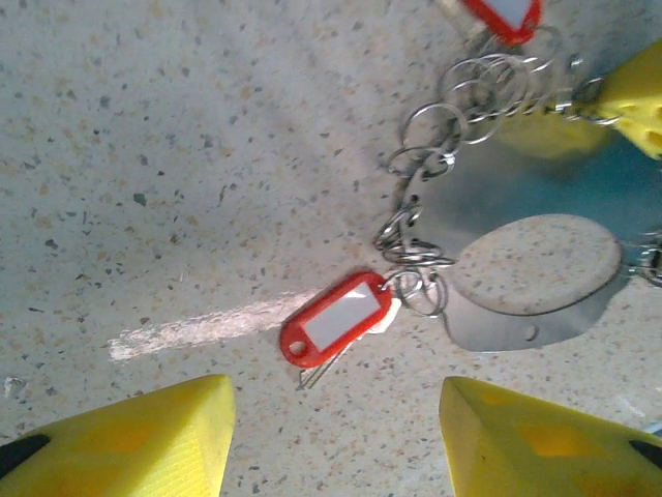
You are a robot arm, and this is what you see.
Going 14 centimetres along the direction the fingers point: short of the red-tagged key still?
No
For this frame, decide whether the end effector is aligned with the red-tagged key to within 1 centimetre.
No
